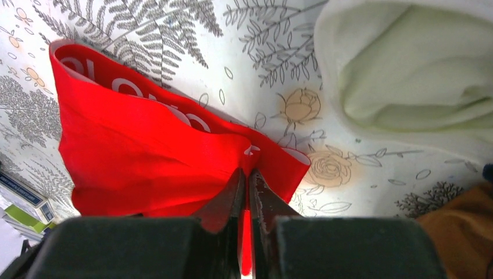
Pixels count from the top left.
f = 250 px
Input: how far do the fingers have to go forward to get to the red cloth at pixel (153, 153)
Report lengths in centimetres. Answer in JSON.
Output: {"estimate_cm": 2.4}
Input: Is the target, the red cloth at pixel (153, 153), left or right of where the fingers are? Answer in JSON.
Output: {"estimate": "left"}
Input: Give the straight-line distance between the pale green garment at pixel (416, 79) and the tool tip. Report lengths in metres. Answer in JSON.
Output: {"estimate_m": 0.095}
